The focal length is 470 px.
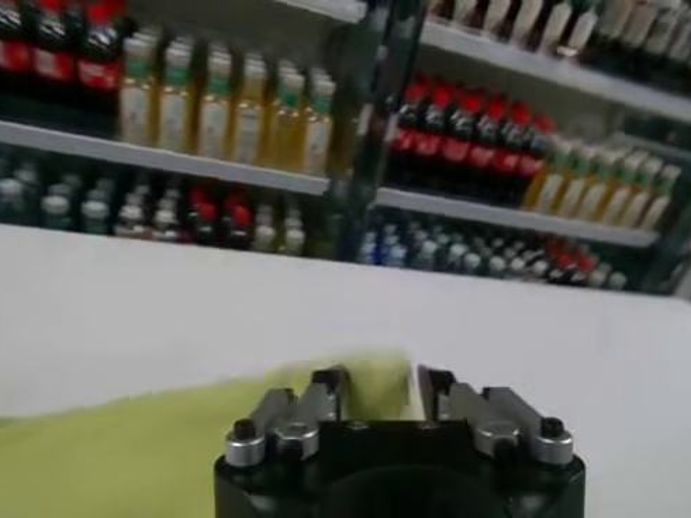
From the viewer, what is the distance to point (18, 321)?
13.91 inches

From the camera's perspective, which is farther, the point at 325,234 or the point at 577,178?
the point at 577,178

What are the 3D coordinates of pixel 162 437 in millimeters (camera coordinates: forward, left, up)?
(296, 117, -114)

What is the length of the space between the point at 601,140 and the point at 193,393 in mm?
1397

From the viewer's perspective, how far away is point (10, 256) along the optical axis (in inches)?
16.28

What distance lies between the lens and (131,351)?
1.170 feet

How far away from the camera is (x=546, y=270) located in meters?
1.288

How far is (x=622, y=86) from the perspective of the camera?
1072 millimetres

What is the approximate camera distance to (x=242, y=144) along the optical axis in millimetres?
972

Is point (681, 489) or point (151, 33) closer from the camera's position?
point (681, 489)

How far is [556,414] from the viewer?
16.53 inches

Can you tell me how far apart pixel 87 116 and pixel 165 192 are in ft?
0.827

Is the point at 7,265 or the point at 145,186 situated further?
the point at 145,186

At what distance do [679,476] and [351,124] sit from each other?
2.517 ft

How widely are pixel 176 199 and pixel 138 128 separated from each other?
0.210 metres

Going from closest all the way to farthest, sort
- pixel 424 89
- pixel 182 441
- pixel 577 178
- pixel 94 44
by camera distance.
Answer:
pixel 182 441 → pixel 94 44 → pixel 424 89 → pixel 577 178

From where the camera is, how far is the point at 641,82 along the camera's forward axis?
1120 millimetres

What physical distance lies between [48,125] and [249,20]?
1.731ft

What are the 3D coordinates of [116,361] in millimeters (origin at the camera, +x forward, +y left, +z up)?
(344, 170, -76)

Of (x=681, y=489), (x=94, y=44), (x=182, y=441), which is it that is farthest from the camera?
(x=94, y=44)

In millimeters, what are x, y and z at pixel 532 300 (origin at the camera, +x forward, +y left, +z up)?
(607, -248, -55)

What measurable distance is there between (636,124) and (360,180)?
1030 millimetres

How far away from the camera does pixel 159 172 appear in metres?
1.152
